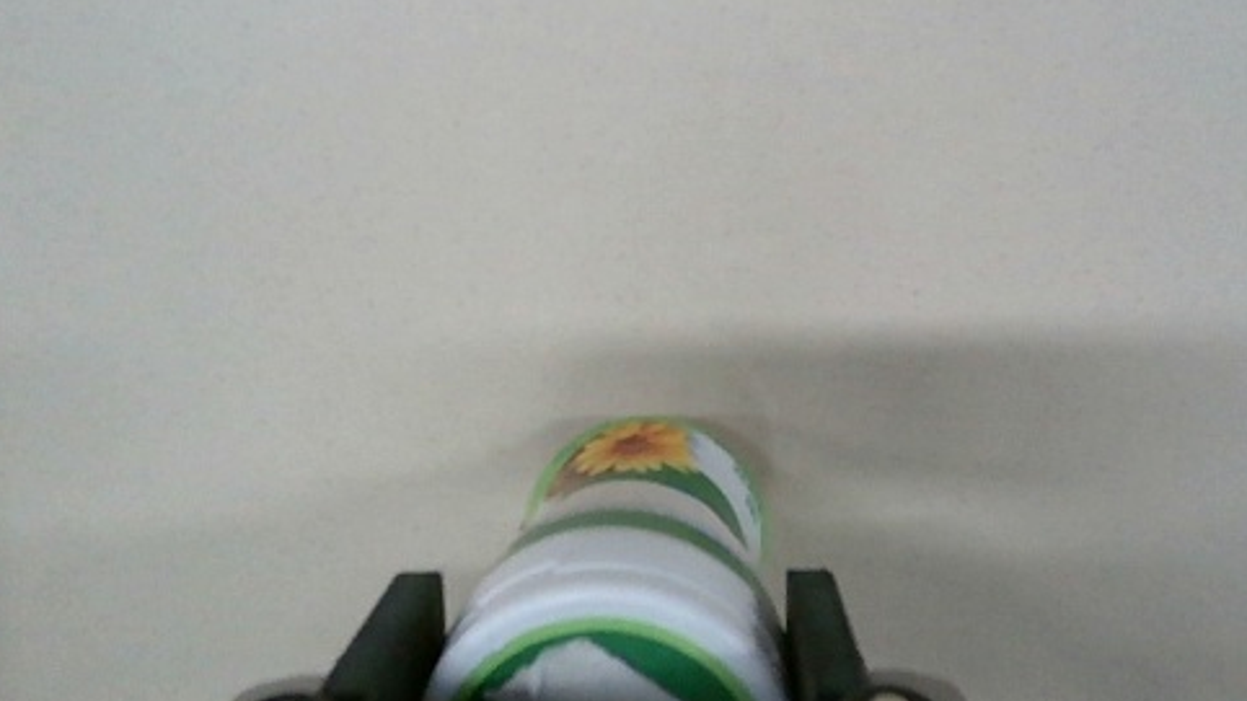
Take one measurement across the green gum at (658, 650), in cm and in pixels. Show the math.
Real size ≈ 4.5 cm
Edges: (443, 650), (780, 650)
Size in the image = 780 - 443 = 337 px
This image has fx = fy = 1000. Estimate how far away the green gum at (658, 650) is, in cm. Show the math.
Distance from the camera = focal length * real size / size in the image = 1000 * 4.5 / 337 = 13.4 cm
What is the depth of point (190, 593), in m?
0.23
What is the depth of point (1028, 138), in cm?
21.7
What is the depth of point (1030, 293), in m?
0.22
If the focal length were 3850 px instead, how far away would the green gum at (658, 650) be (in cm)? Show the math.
Distance from the camera = focal length * real size / size in the image = 3850 * 4.5 / 337 = 51.4 cm
